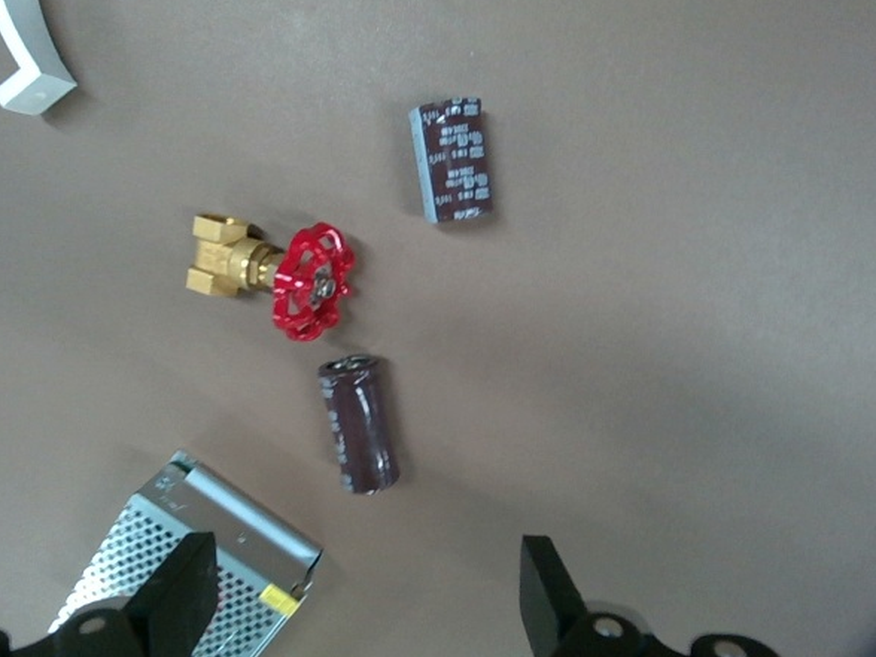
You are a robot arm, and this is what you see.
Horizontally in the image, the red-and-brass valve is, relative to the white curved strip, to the right.
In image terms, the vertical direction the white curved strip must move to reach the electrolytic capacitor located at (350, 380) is down.
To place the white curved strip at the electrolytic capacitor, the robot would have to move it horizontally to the right in the image.
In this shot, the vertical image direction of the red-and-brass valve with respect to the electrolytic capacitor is up.
